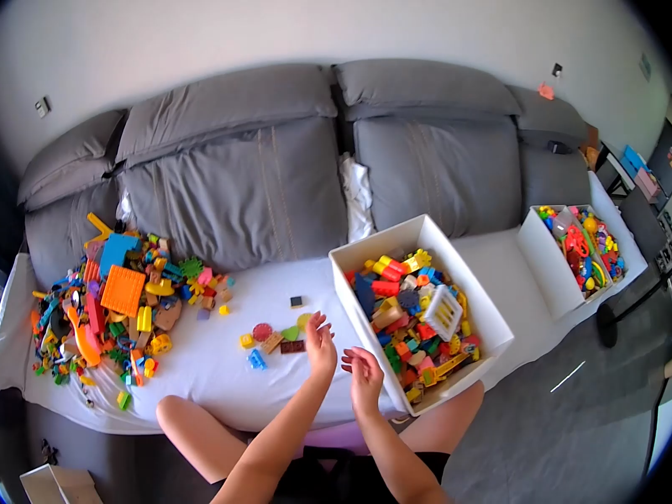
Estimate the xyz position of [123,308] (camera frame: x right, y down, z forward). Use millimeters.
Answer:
(-599, 163, 537)

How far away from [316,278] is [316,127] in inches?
17.50

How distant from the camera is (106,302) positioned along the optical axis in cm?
51.8

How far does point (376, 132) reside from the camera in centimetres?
72.6

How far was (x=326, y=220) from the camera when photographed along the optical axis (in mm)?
728

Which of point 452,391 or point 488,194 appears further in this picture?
point 488,194

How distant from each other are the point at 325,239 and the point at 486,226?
605 mm

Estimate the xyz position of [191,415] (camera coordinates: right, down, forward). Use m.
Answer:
(-0.307, 0.361, 0.414)

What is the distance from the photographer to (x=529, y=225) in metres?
0.785

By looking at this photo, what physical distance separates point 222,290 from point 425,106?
86.0 cm

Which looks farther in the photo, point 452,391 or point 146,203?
point 146,203

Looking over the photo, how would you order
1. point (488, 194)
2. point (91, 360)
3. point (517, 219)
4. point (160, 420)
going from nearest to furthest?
1. point (160, 420)
2. point (91, 360)
3. point (488, 194)
4. point (517, 219)

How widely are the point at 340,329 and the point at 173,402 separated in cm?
46.4

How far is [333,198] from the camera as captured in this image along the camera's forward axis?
73.8 cm

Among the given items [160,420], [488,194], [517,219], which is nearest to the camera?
[160,420]

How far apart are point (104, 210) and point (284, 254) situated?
2.263 ft

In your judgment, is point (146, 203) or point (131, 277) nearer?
point (131, 277)

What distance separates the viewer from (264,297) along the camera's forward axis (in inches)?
28.17

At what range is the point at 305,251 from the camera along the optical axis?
75.5cm

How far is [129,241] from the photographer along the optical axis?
612mm

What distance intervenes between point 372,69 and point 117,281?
39.87 inches

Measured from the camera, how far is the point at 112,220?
64.9 cm

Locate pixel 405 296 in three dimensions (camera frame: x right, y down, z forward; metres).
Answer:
(0.164, 0.103, 0.585)
